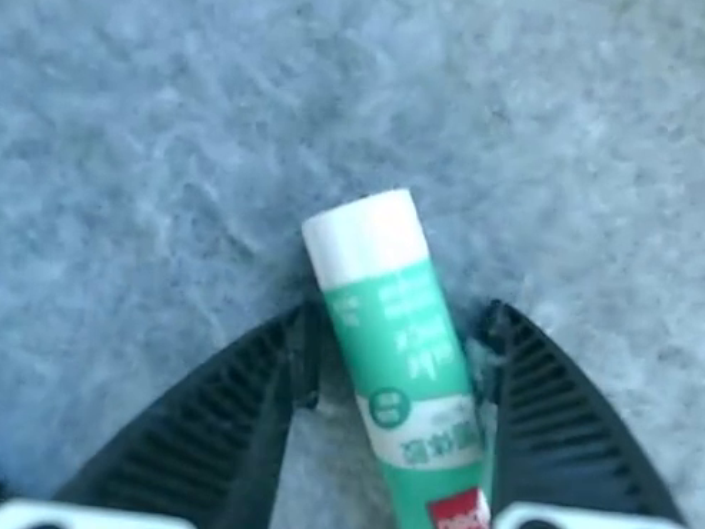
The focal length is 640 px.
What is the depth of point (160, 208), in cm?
12.0
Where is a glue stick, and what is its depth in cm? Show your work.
Location: (398, 359)
Endpoints: (354, 393), (466, 357)
Size in pixels = sqrt((466 - 354)^2 + (393 - 357)^2) = 118 px
Real size ≈ 2.1 cm
Depth = focal length * real size / size in pixels = 640 * 2.1 / 118 = 11.4 cm
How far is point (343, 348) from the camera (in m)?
0.11
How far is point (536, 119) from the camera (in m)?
0.13
